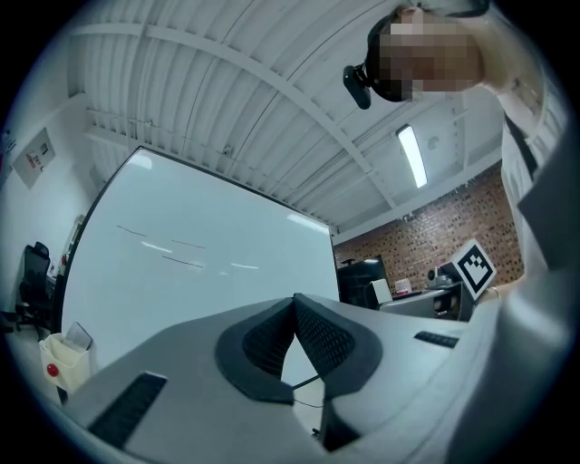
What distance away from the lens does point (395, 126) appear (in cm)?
112.6

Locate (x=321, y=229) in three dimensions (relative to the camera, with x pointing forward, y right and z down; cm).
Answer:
(88.8, 20.1, -1.1)

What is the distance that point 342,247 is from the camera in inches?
118.06

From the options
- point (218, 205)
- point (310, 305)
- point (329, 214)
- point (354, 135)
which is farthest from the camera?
point (329, 214)

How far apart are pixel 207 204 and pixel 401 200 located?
10.120 feet

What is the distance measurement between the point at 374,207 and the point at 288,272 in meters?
2.578

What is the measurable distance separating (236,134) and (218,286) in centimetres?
158.4

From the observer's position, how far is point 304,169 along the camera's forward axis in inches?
69.22

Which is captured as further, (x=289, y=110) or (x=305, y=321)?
(x=289, y=110)

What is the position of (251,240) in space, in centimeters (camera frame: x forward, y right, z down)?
(54.1, -15.9, 3.8)

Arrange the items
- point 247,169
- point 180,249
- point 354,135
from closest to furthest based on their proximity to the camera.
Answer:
point 180,249, point 354,135, point 247,169

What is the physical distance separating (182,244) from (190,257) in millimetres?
52

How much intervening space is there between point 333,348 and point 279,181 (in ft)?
6.683

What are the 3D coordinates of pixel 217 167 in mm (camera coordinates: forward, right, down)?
(1621, -983, -868)

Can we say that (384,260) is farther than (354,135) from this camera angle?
Yes

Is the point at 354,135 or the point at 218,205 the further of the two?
the point at 354,135

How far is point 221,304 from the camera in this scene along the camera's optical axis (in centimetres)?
37.2

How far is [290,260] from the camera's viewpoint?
0.625 metres

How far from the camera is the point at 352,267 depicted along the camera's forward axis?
203.9 centimetres

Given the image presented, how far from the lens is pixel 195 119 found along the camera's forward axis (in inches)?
40.71

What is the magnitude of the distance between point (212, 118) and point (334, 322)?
1.803m

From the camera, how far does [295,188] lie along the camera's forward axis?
204.6 cm

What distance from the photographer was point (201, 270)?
0.378 meters
